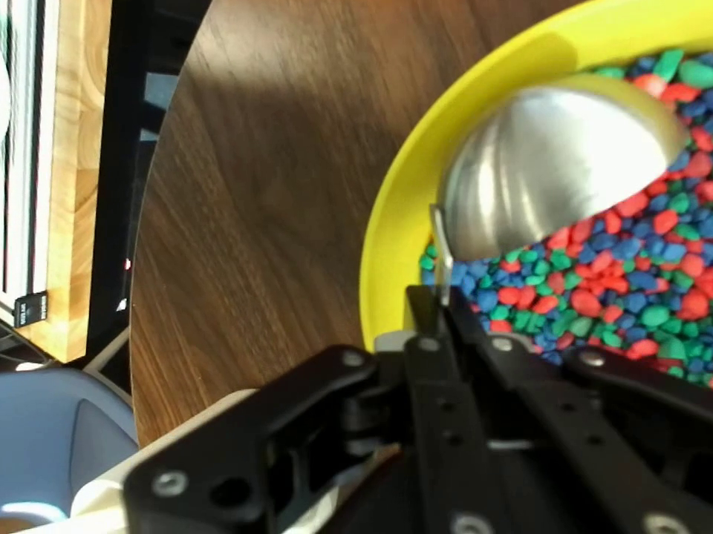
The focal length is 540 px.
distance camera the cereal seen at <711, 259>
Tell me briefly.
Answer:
About 167 mm from the camera.
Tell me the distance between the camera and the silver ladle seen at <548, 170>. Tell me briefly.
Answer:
The depth is 130 mm.
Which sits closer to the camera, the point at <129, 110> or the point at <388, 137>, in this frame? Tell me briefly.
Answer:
The point at <388, 137> is closest.
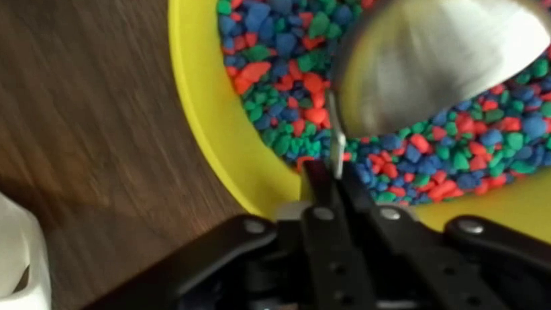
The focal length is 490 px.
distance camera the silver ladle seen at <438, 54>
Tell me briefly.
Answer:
About 131 mm from the camera.
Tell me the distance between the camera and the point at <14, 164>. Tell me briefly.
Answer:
The depth is 224 mm.
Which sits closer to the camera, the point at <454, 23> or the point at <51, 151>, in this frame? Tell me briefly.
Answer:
The point at <454, 23> is closest.
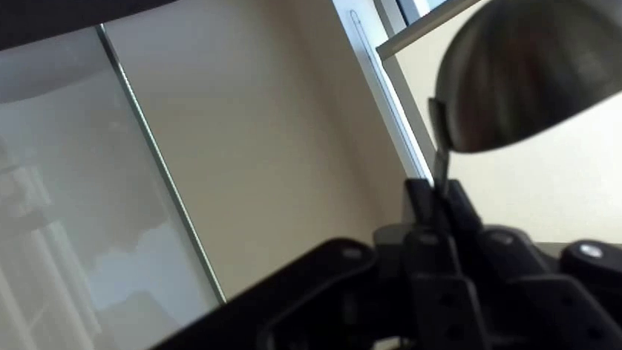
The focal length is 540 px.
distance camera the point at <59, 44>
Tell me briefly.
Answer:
About 1547 mm from the camera.
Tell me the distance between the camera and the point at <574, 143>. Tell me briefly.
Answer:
The depth is 1078 mm.
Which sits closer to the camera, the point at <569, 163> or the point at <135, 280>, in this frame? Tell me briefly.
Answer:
The point at <569, 163> is closest.
